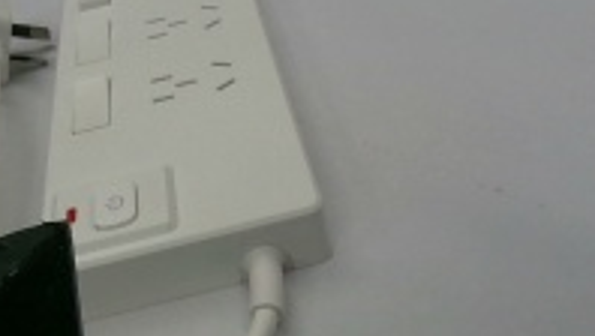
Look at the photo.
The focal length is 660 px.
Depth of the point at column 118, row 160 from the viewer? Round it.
22 cm
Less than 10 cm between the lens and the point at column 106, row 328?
no
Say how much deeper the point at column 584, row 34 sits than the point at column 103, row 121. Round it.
4 cm
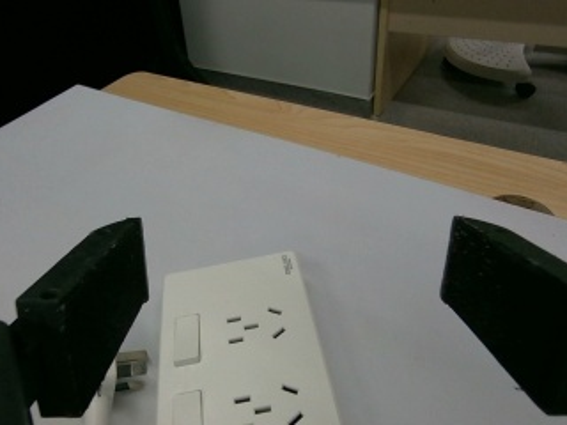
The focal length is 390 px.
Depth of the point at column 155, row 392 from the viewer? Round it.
21 cm
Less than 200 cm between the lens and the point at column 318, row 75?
yes
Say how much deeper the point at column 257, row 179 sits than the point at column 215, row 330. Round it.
13 cm
